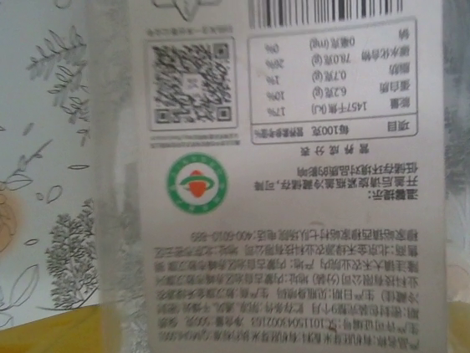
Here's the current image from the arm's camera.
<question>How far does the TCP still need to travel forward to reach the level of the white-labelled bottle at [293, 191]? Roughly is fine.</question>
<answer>I'd say 4 cm.</answer>
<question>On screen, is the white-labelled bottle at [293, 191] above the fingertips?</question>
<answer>Yes.</answer>
